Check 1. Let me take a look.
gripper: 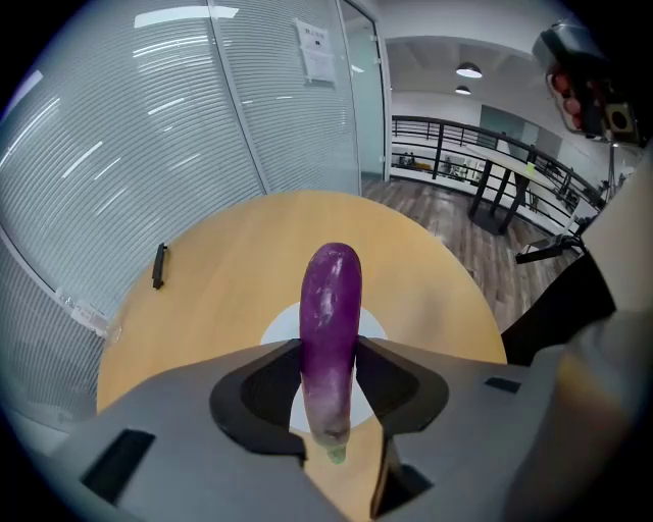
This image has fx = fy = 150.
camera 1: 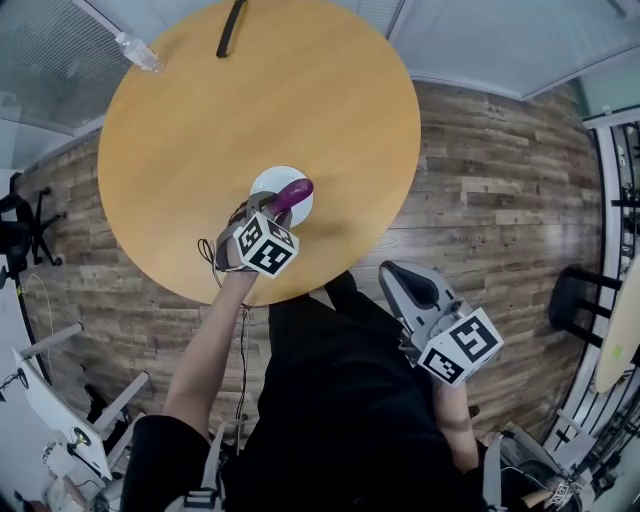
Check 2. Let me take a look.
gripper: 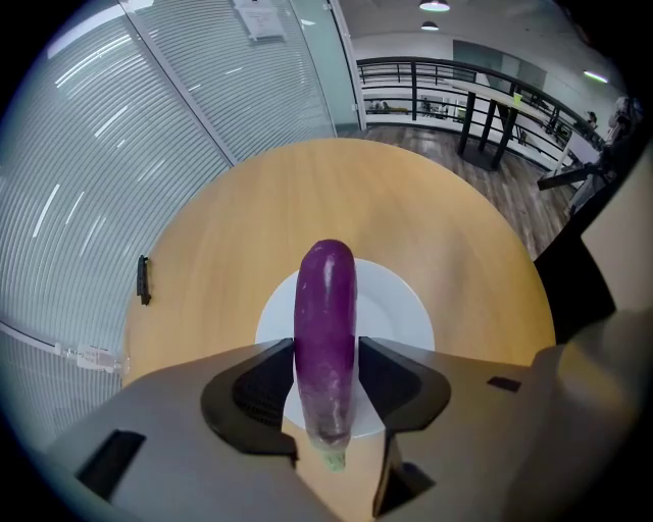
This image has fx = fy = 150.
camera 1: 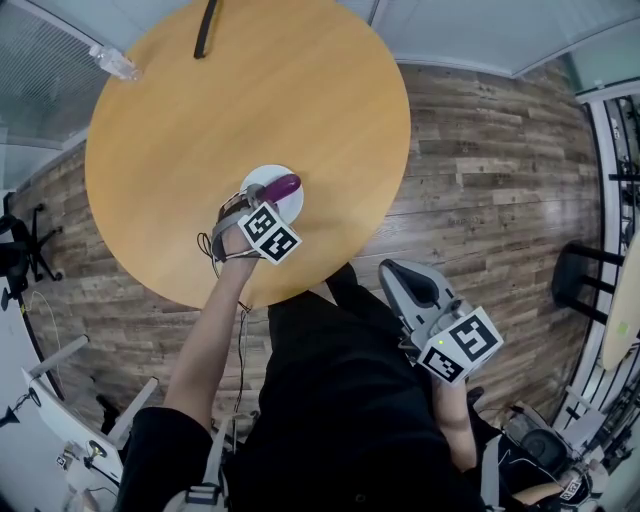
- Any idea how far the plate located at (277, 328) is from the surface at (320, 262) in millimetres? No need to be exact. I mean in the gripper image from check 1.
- Roughly 136 mm.
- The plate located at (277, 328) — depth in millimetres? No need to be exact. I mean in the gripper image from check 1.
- Roughly 188 mm.
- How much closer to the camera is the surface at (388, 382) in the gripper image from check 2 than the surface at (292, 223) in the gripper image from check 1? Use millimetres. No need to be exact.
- 304 mm.
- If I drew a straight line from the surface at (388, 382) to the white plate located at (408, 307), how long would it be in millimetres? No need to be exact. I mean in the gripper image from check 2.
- Roughly 68 mm.
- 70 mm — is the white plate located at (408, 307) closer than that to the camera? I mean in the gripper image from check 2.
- No.
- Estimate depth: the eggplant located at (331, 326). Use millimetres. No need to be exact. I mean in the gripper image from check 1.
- Roughly 94 mm.
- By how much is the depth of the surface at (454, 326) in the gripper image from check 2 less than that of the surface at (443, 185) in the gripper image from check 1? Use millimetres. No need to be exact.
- 1603 mm.
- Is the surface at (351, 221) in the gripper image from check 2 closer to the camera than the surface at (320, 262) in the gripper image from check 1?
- No.
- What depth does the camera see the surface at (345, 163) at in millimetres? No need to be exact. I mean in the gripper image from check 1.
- Roughly 1248 mm.
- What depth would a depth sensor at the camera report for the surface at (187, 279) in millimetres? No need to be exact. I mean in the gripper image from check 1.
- Roughly 301 mm.
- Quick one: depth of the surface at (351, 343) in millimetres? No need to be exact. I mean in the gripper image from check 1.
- Roughly 97 mm.
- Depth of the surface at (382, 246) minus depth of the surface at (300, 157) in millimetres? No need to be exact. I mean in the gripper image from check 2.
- Roughly -142 mm.
